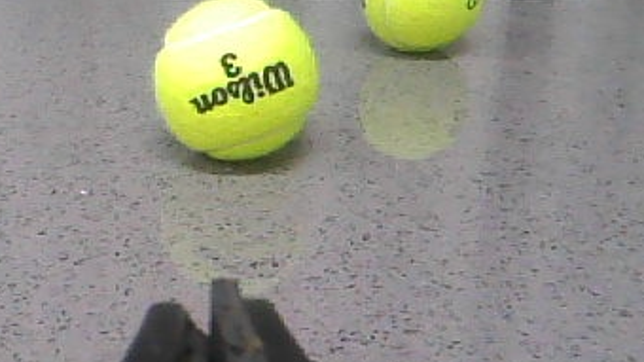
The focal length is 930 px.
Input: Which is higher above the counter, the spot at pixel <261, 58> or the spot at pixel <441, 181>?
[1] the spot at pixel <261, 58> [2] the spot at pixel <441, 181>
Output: [1]
